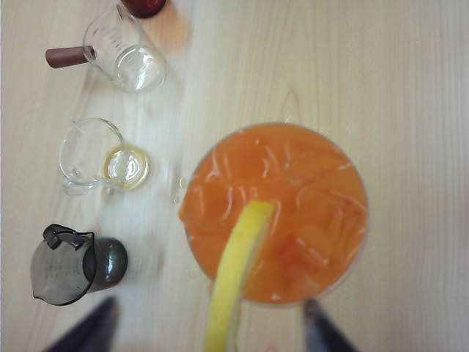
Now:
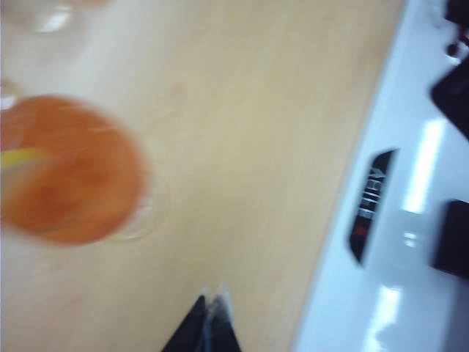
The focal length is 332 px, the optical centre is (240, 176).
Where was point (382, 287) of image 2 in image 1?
out of view
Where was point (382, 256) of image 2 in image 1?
out of view
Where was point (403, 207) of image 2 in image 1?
out of view
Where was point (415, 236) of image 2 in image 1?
out of view
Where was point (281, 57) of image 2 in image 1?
[398, 14]
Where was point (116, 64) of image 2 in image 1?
[221, 91]
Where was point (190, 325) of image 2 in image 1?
on the gripper
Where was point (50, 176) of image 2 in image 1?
[286, 228]
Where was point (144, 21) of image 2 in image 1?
[235, 37]
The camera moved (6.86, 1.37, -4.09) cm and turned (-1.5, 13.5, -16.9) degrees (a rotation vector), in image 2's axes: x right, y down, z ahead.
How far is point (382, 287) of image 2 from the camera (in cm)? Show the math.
Same point in image 1: out of view, so can't triangulate
Depth by eye ≈ 37.1 cm
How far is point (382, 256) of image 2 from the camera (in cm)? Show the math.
Same point in image 1: out of view, so can't triangulate
Depth by eye ≈ 37.7 cm
